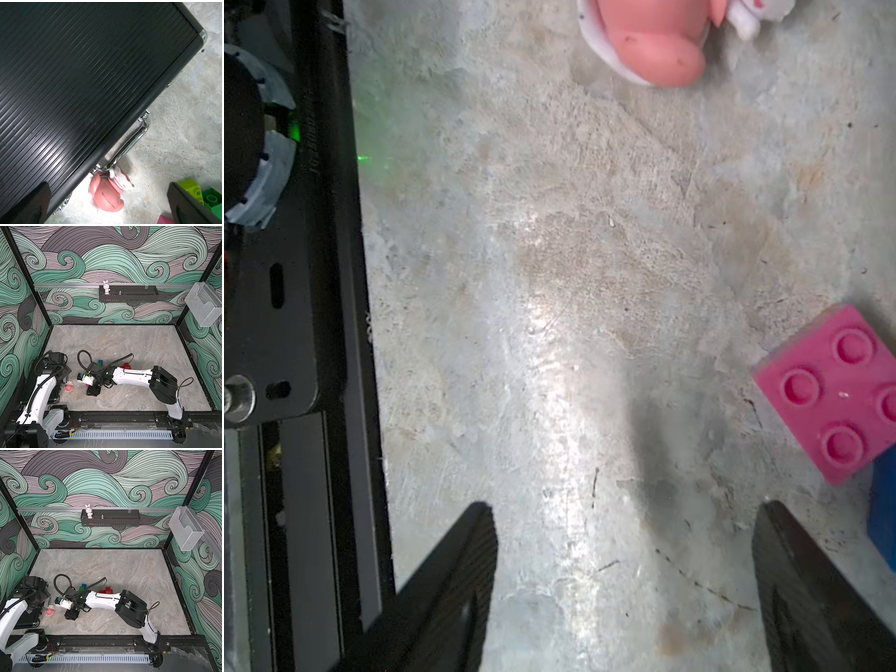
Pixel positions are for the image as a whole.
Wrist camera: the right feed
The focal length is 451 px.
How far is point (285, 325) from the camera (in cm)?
15.8
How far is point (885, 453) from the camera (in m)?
0.123
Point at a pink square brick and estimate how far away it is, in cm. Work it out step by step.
Pixel: (842, 392)
Endpoints: (790, 430), (892, 354)
Size in pixels = √((892 - 790)² + (430 - 354)²) = 127 px
True size ≈ 3.1 cm
Distance = focal length · true size / size in pixels = 451 · 3.1 / 127 = 11.0 cm
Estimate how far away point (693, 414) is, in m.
0.141
